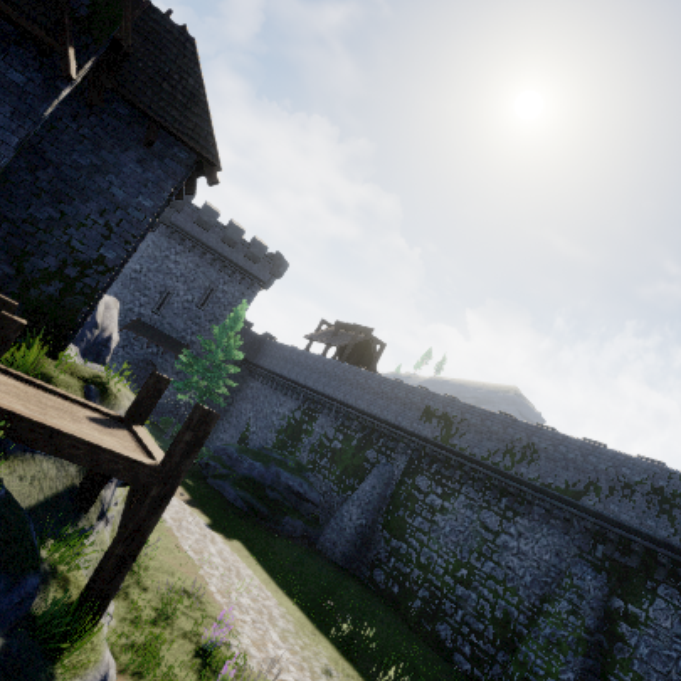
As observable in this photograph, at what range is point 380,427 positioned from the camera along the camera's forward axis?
34332 mm

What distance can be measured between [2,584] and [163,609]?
828 cm

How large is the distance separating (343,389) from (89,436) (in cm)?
3059

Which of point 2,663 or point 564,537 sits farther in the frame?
point 564,537

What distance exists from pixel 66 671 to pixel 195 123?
1118 cm

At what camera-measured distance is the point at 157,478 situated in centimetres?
875

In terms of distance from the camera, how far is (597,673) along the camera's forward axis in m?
19.5

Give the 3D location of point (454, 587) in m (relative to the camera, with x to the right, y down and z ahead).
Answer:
(5.32, 10.96, 25.48)

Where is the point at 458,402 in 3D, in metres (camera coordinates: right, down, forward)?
(6.60, 3.30, 29.75)

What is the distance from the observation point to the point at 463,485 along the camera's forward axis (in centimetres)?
2765

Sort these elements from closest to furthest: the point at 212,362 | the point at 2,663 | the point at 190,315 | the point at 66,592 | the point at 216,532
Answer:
the point at 2,663, the point at 66,592, the point at 216,532, the point at 212,362, the point at 190,315

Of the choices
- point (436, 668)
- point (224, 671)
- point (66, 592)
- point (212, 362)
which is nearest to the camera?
point (66, 592)

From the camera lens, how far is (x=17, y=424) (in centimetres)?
773

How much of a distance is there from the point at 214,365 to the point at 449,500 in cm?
1975

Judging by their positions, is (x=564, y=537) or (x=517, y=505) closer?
(x=564, y=537)

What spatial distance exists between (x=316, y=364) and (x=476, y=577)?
21.8 meters

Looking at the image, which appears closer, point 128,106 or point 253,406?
point 128,106

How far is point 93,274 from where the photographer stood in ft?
42.9

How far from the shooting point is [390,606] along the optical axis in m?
27.5

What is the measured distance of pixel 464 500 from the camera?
2716 centimetres

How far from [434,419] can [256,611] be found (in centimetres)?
1526

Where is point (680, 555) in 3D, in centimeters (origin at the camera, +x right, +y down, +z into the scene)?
(1187, 741, 1856)

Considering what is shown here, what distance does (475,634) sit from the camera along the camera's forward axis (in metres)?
23.8
